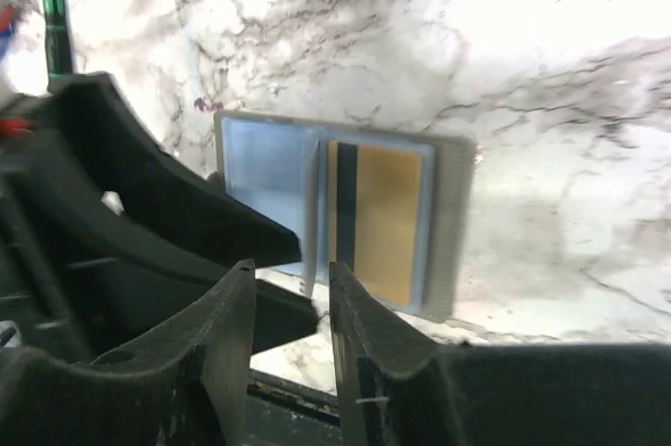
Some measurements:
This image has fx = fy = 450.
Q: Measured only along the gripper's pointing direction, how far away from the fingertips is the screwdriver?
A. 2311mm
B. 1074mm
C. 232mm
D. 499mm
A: C
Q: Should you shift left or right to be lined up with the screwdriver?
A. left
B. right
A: A
